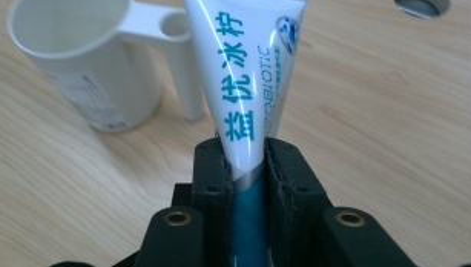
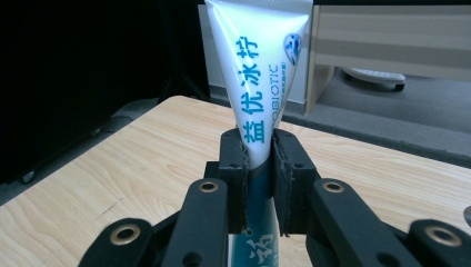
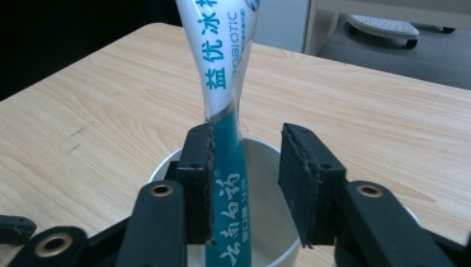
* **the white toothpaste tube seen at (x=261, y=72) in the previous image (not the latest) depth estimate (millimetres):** 88
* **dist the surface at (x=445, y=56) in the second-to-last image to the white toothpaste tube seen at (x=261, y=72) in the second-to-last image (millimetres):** 1354
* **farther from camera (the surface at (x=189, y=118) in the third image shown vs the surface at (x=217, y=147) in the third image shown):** surface at (x=189, y=118) in the third image shown
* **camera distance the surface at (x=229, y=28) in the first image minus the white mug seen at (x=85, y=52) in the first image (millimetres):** -83
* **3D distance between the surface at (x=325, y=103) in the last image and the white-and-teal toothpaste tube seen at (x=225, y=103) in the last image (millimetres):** 257
